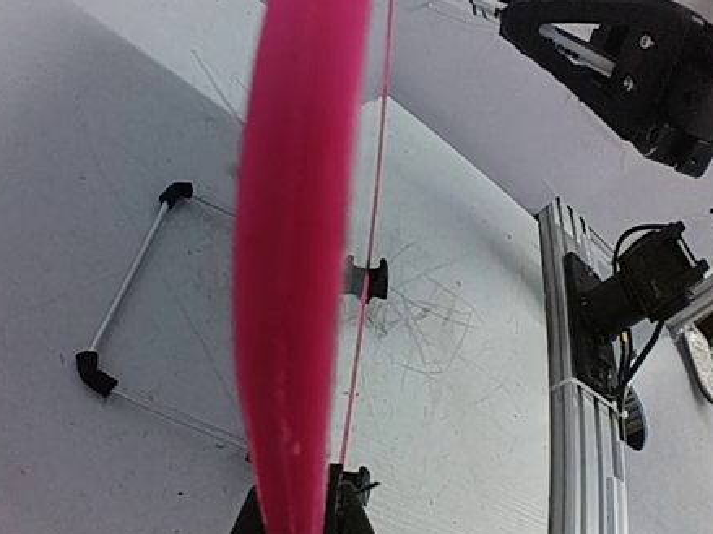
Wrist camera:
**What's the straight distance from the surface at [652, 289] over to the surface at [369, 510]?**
Around 38.1 centimeters.

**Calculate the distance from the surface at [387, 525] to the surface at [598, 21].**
Around 29.7 centimeters.

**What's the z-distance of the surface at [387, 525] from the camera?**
Around 31.8 centimeters.

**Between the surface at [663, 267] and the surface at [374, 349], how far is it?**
Around 33.1 centimeters.

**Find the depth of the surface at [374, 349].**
Around 39.4 centimeters.

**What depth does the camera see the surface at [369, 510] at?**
Around 31.7 centimeters.

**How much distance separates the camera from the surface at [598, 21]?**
Around 20.5 centimeters.

